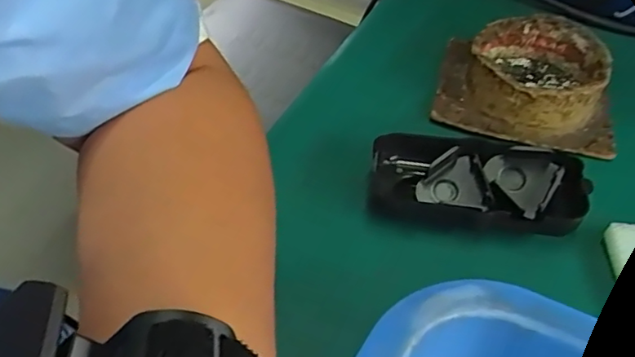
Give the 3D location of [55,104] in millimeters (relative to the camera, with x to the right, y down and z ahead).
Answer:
(-110, -31, 245)

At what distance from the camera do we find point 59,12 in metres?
0.21

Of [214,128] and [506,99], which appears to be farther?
[506,99]

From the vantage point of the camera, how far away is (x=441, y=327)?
0.23m

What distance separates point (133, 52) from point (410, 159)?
6.38 inches

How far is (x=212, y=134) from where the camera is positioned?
275 millimetres

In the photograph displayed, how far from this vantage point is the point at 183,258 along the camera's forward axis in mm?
271

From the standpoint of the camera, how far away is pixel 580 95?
1.114ft

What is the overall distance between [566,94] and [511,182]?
6.2 centimetres

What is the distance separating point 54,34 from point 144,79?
0.05 m

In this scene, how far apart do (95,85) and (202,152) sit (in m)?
0.06

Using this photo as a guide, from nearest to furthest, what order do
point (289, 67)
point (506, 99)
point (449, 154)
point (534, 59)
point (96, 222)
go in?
point (96, 222) < point (449, 154) < point (506, 99) < point (534, 59) < point (289, 67)

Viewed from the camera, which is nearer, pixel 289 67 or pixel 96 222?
pixel 96 222

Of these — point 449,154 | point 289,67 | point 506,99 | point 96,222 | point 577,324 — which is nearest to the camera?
point 577,324

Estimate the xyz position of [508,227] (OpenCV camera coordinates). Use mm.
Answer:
(100, 26, 303)

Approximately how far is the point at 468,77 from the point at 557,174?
104 millimetres

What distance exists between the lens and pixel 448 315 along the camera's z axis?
0.743 ft

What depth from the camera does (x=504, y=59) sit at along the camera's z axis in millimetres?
414

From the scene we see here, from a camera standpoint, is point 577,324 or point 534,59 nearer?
point 577,324

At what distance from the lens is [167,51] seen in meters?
0.27

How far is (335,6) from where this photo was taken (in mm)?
901

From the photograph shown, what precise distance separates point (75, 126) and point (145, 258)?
0.07 meters

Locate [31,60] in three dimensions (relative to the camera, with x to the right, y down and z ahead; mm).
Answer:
(-107, -44, 218)
